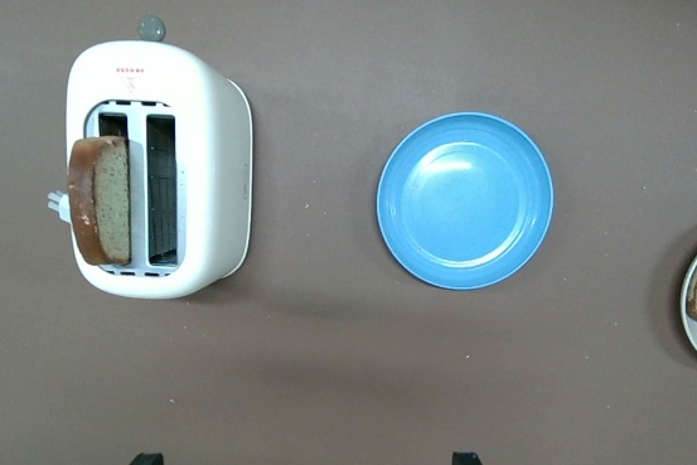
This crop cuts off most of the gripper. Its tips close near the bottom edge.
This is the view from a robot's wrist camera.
Q1. What forward advance puts the fingertips level with the bread seen at [100, 159]? In inches, please. Round it. Digits only.
A1. 9

Q2. Forward distance along the gripper's axis, fingertips to the toaster? In inches, please. Round it. Digits only.
A2. 10

Q3. Side of the toaster with respect to the end effector: left or right?
A3. left

Q4. how far is the bread seen at [100, 159] off the gripper line vertically in the hand cam
In inches, please. Round it.
A4. 5 up

Q5. Homework: in the wrist camera image, how far above or below the gripper axis is the toaster? In inches, please. Round it.
A5. 8 up

Q6. How far left/right must the TCP travel to sit in line with the bread seen at [100, 159]? In inches, please. Round it.
A6. 7 left

